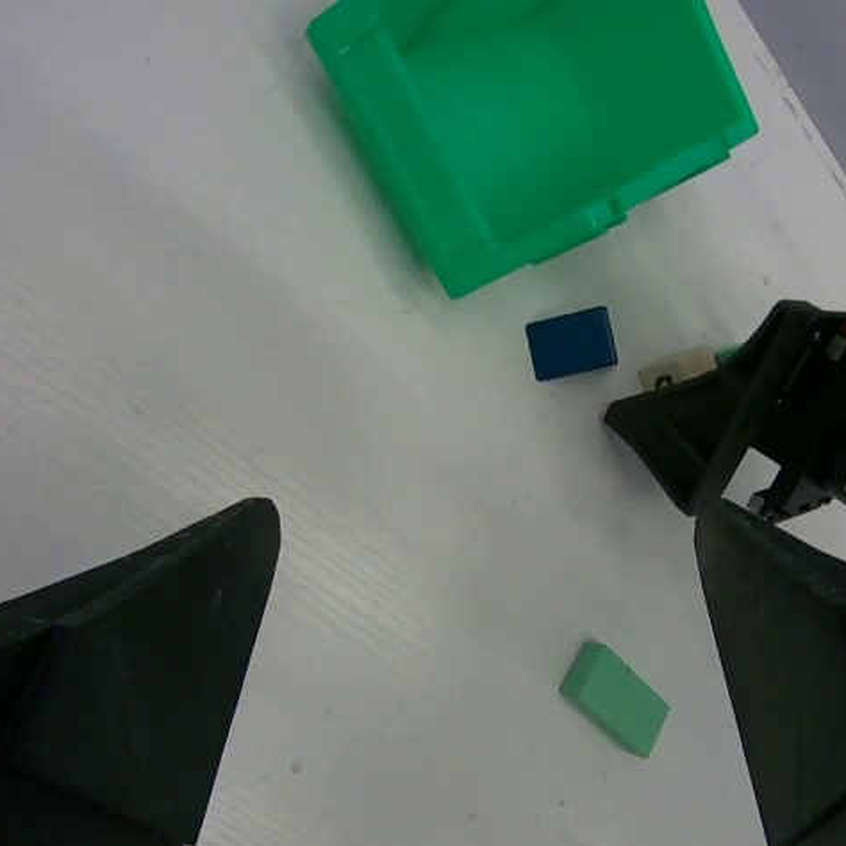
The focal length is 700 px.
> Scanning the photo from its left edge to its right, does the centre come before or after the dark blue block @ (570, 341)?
before
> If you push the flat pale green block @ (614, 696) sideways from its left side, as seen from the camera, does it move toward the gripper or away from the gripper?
away from the gripper
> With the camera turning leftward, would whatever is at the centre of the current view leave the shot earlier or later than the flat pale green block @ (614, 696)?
later
